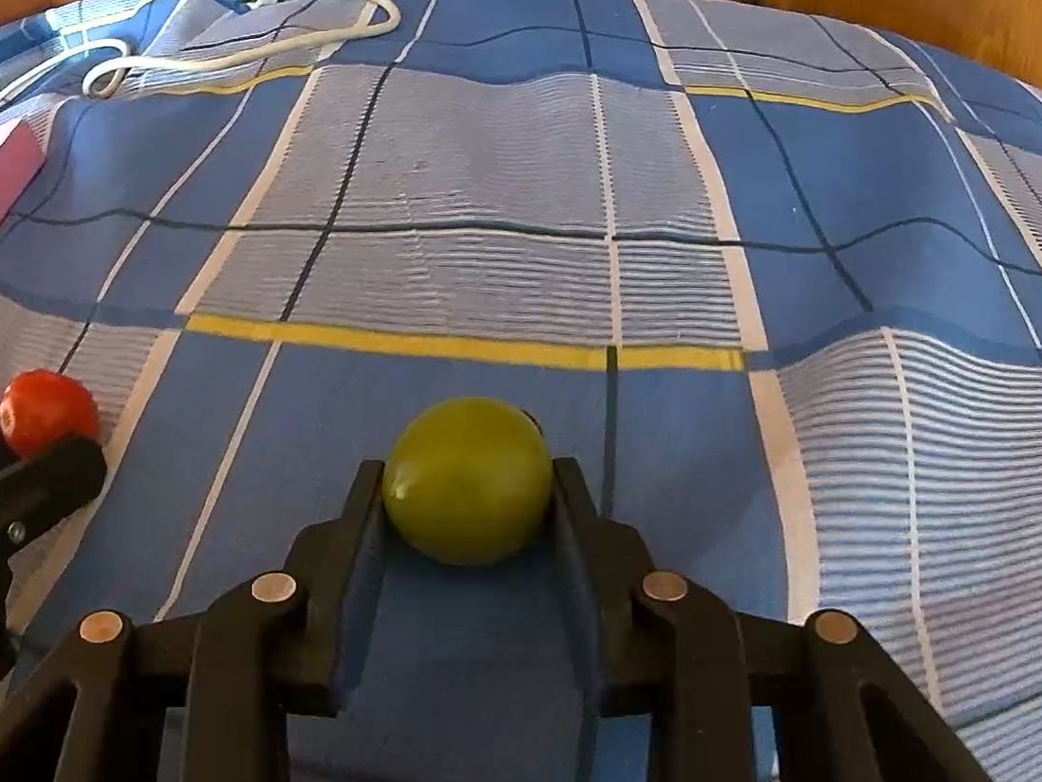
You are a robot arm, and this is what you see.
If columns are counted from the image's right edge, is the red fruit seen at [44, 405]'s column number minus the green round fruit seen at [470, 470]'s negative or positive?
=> positive
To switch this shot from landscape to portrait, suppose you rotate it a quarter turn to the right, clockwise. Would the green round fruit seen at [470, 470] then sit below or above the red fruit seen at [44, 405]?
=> below
